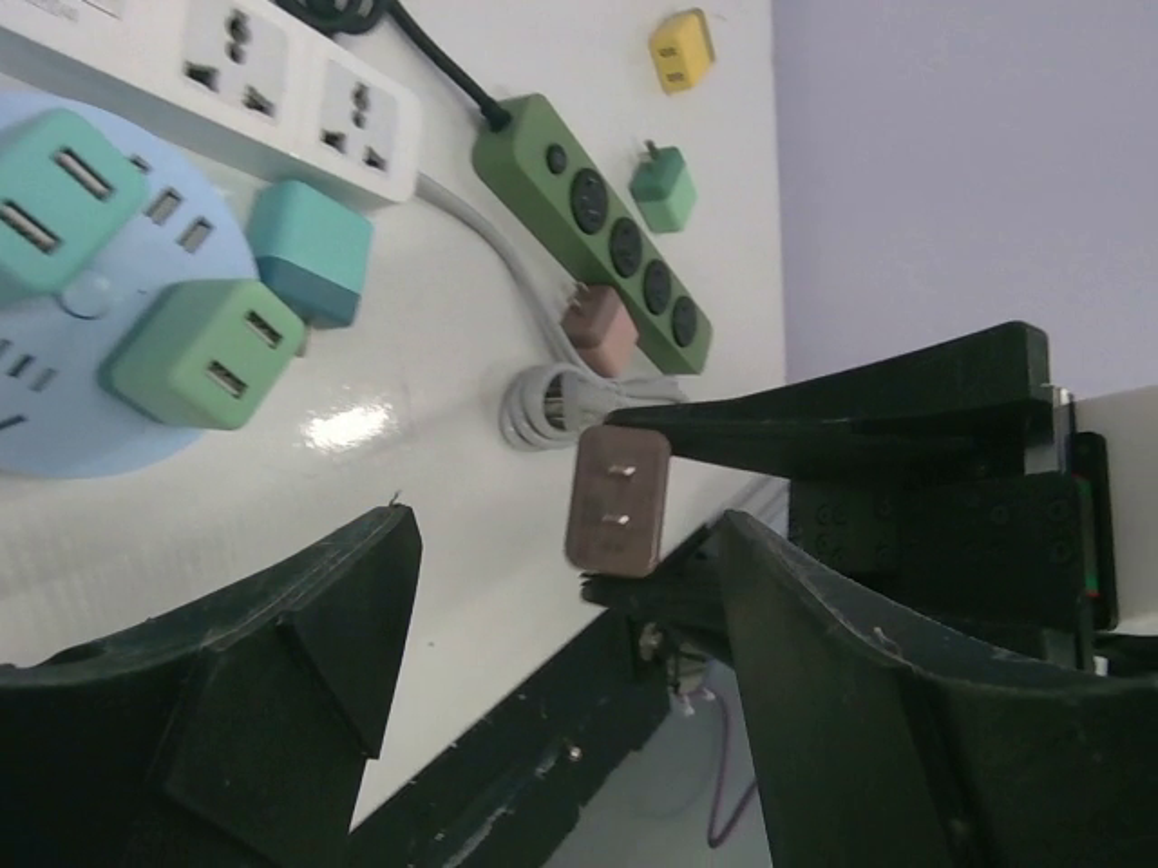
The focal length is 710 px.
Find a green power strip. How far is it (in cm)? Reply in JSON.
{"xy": [532, 163], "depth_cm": 35.7}
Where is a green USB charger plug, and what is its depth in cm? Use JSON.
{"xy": [207, 353], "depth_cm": 18.6}
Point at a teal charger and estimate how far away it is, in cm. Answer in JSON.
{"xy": [312, 243], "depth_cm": 26.2}
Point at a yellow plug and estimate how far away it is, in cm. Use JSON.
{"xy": [681, 46], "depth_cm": 48.7}
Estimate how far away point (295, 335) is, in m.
0.207
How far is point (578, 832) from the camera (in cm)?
48.7
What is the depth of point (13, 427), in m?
0.189
